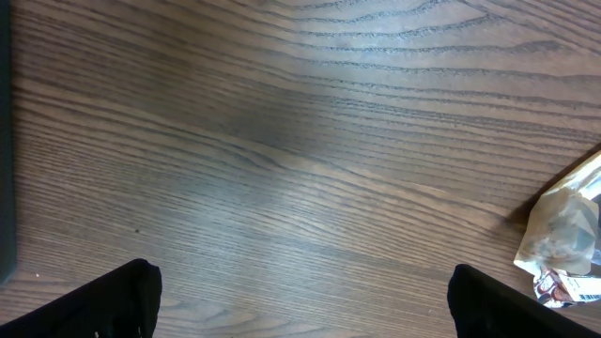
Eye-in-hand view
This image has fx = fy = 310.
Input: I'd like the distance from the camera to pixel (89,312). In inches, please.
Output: About 2.7 inches.
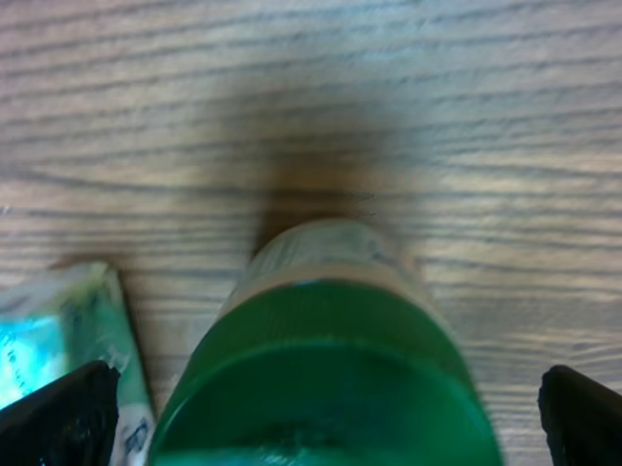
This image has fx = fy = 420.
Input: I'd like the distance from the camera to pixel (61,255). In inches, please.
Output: About 6.2 inches.
